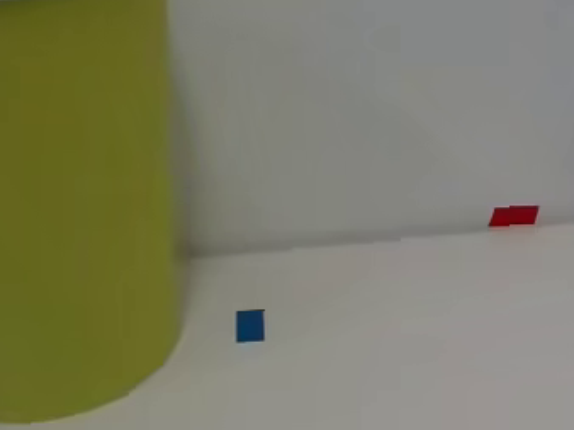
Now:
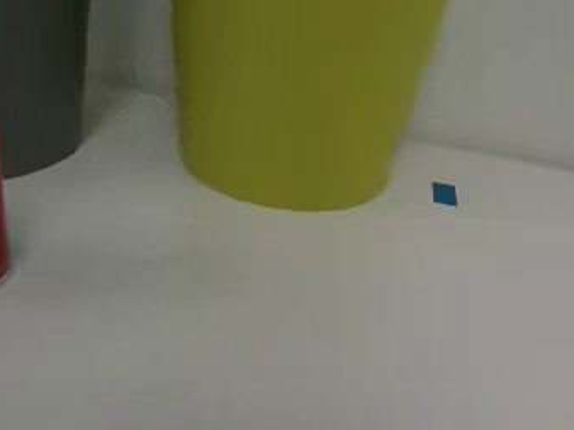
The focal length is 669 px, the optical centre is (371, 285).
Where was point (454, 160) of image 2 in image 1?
[263, 267]
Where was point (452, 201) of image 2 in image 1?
[259, 334]
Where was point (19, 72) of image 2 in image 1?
out of view
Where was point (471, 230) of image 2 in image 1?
[278, 371]
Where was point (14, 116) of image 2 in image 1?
out of view
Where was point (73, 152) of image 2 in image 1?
out of view
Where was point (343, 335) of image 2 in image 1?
out of view
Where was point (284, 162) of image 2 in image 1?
[28, 374]
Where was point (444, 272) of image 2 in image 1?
out of view
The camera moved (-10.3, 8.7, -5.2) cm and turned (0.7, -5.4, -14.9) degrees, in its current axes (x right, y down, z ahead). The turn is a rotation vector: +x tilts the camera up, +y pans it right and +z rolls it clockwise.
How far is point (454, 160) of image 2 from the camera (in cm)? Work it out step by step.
In image 1: (263, 267)
Lens distortion: small
Corrected for the turn = (263, 267) rotated by (-0.7, 5.4, 14.9) degrees = (333, 256)
Shift in x = 333 - 454 = -121 px
Pixels from centre = 333 - 371 = -38 px
Depth = (focal length × move right - pixels from centre × move ahead) / shift = (669 × (-10.3) - (-38) × (-5.2)) / (-121) = (-6890.7 - 197.6) / (-121) = -7088.3 / (-121) = 58.6 cm
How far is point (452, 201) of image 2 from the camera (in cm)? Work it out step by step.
In image 1: (259, 334)
Lens distortion: small
Corrected for the turn = (259, 334) rotated by (-0.7, 5.4, 14.9) degrees = (313, 319)
Shift in x = 313 - 452 = -139 px
Pixels from centre = 313 - 371 = -58 px
Depth = (focal length × move right - pixels from centre × move ahead) / shift = (669 × (-10.3) - (-58) × (-5.2)) / (-139) = (-6890.7 - 301.6) / (-139) = -7192.3 / (-139) = 51.7 cm
